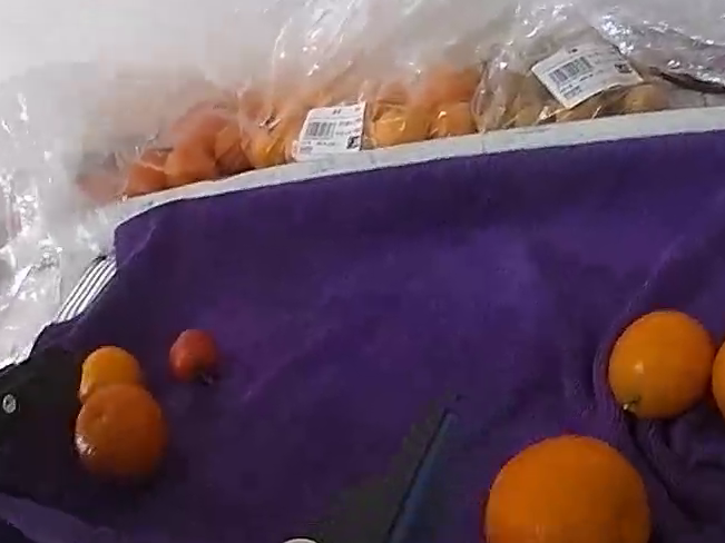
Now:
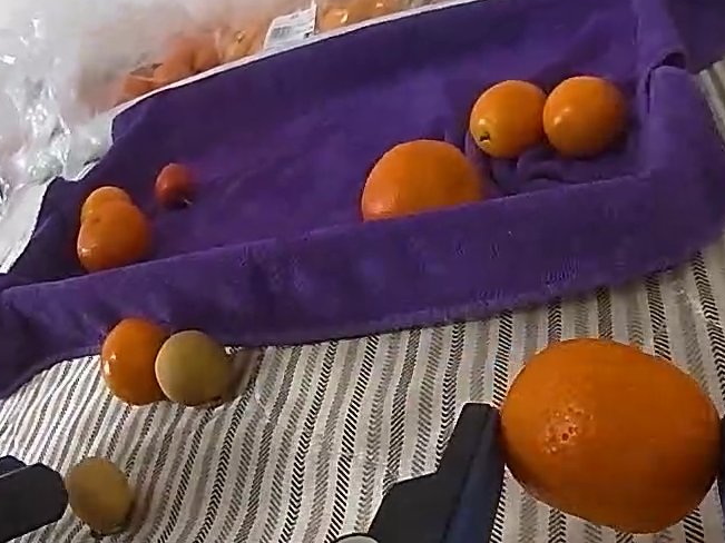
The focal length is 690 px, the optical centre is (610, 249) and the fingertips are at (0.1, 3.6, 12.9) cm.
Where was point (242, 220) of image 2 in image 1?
[279, 425]
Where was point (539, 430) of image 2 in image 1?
out of view
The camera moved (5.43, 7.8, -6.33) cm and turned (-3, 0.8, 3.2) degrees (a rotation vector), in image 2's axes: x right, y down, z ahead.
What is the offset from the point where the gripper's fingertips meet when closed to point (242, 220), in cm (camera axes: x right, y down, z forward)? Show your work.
Same point in image 1: (279, 425)
Lens distortion: too large to triangulate
Depth: about 29.1 cm
Right of the camera: about -17.3 cm
Down from the camera: about -1.3 cm
Offset = (right, down, depth) - fingertips = (-17.3, -1.3, 29.1) - (0.1, 3.6, 12.9) = (-17.4, -4.9, 16.2) cm
If I closed now, would that point be between the fingertips? no
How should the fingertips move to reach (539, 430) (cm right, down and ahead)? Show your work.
Same point in image 1: out of view, so can't triangulate
Depth: about 11.2 cm
Right of the camera = (x - centre x) * depth / focal length = (539 - 610) * 11.2 / 690 = -1.2 cm
Down from the camera = (y - centre y) * depth / focal length = (430 - 249) * 11.2 / 690 = 2.9 cm
Offset = (right, down, depth) - fingertips = (-1.2, 2.9, 11.2) - (0.1, 3.6, 12.9) = (-1.3, -0.7, -1.7) cm
If I closed now, would that point be between the fingertips? maybe
